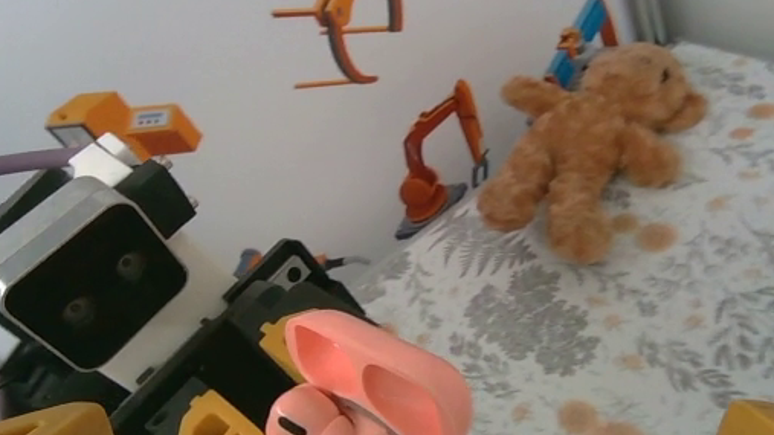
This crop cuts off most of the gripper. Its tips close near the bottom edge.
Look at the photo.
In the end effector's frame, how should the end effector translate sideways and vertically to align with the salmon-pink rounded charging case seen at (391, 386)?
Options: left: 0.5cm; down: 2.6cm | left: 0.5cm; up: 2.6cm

left: 0.5cm; down: 2.6cm

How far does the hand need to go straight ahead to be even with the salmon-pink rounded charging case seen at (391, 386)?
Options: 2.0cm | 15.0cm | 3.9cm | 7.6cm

3.9cm

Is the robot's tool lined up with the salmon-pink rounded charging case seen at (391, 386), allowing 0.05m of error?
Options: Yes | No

Yes

